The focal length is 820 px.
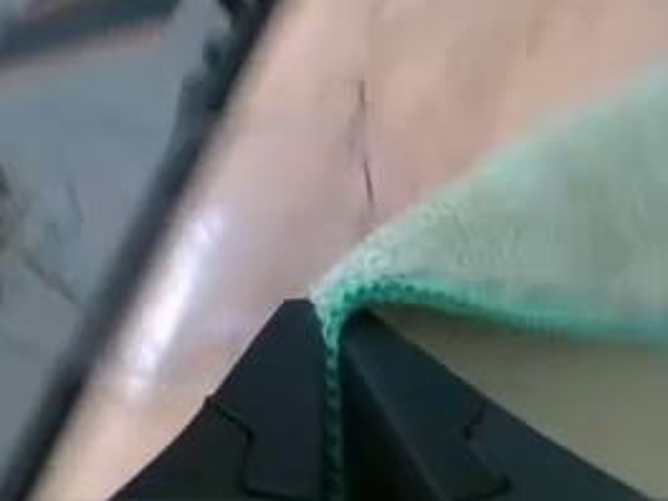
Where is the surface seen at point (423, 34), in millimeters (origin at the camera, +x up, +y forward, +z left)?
(156, 592, -63)

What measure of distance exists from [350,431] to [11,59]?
386.3 cm

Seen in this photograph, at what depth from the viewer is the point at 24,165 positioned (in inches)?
112.90

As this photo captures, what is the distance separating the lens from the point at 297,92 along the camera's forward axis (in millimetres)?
635

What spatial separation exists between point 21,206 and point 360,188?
2424mm

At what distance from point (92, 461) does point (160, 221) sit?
0.621ft

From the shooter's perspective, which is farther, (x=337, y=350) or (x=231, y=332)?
(x=231, y=332)

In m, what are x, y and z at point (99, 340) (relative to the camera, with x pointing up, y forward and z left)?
(-0.063, 0.569, 0.166)

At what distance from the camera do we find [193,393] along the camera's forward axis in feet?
1.651

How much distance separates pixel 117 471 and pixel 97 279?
0.153 metres

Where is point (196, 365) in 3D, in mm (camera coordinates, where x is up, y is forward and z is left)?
(-72, 517, 88)

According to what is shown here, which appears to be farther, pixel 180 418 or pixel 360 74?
pixel 360 74

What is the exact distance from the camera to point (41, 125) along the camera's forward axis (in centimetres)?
299.1

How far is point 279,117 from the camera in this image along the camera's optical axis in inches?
24.67

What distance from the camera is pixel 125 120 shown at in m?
2.672

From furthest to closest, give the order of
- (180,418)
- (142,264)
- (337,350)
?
(142,264) → (180,418) → (337,350)

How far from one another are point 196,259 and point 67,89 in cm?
271.3

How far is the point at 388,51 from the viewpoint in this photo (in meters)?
0.602

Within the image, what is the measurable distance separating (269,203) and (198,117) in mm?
135

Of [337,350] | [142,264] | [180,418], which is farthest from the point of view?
[142,264]

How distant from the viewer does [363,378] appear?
8.3 cm

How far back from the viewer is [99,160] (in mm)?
2594
